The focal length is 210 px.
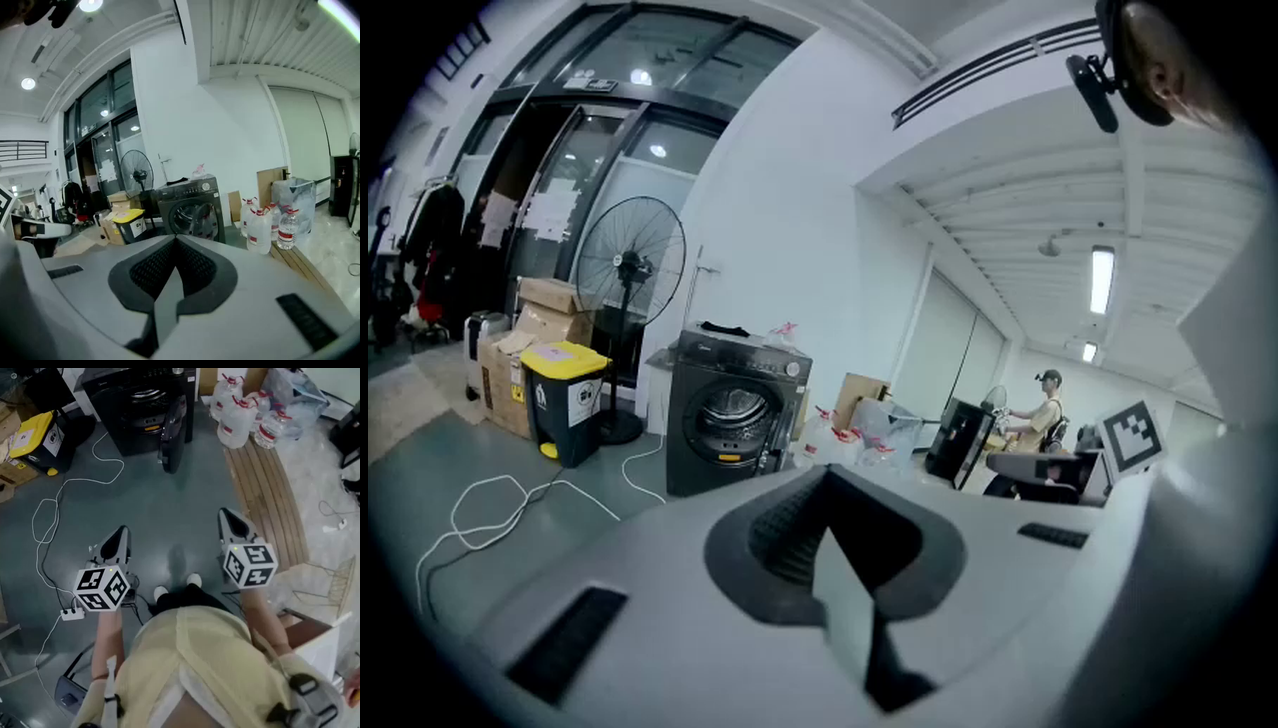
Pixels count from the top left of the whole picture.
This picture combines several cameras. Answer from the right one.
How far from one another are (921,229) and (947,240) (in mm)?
421

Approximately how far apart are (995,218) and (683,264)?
8.826 ft

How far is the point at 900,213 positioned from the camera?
190.0cm

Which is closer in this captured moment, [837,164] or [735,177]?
[735,177]

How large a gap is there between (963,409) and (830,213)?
2.661 metres

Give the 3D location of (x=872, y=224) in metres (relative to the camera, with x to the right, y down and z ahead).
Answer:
(0.484, -1.331, 1.816)

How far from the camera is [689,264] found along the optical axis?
4.064 ft

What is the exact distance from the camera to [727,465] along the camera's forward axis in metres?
0.967

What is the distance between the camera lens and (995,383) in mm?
4167

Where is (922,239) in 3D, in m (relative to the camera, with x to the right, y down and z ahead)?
(1.168, -1.454, 2.162)

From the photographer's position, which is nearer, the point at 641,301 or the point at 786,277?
the point at 641,301

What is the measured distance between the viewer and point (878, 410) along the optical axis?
1872 millimetres

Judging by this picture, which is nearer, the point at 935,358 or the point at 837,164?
the point at 837,164

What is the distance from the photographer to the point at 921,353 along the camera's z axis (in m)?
2.691

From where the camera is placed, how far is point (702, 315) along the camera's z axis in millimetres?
1369

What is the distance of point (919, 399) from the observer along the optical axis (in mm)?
2897

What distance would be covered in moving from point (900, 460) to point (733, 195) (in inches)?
104.28
